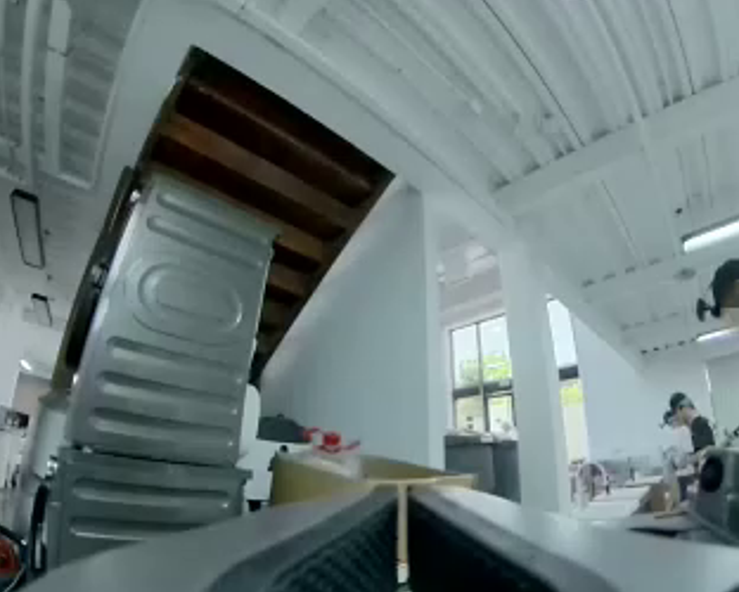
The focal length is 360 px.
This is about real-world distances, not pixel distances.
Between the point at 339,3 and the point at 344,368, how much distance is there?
1811 mm

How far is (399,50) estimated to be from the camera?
151.9cm

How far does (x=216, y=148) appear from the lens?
1.699 metres

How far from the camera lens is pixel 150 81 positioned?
1.387m

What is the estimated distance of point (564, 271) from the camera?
3.260 metres

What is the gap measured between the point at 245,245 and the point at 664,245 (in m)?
3.604

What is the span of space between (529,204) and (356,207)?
113.9 centimetres

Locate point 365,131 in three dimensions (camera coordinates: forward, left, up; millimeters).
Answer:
(1673, 26, 807)

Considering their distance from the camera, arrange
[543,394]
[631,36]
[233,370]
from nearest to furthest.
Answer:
[233,370]
[631,36]
[543,394]

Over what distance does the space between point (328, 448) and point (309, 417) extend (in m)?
0.950

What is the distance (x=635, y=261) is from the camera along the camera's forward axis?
3.045m

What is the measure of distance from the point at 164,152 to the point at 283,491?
1.650 m

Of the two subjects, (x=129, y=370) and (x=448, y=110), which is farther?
(x=448, y=110)

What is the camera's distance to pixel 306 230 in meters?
2.227

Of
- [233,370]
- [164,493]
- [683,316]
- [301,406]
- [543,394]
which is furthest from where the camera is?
[683,316]

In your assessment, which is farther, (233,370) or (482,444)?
(482,444)

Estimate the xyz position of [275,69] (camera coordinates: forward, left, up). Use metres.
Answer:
(1.375, 0.409, 0.959)

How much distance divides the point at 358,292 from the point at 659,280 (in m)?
3.144

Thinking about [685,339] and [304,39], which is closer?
[304,39]

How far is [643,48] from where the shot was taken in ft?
4.278

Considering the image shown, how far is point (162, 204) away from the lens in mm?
1033

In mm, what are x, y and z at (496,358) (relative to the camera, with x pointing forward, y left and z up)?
(3760, -1402, -698)

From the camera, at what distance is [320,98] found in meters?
1.508
